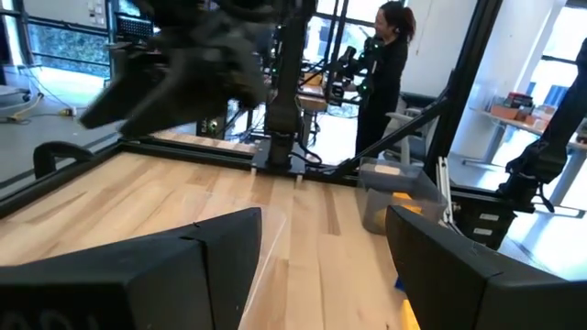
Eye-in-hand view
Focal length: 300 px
Which of the two, the spot at pixel [22, 170] or the spot at pixel [59, 24], is further from the camera? spot at pixel [59, 24]
Distance between the spot at pixel [10, 158] and the spot at pixel [22, 170] please
Report lengths in meters. Leave out the unit. 0.26
i need the depth for the spot at pixel [529, 135]
Report lengths in meters. Leave out the unit. 3.56
Depth to the spot at pixel [361, 96], please. Report lengths in meters. Leave out the unit. 2.18
nearer the camera? the spot at pixel [460, 101] or the spot at pixel [366, 115] spot at pixel [460, 101]
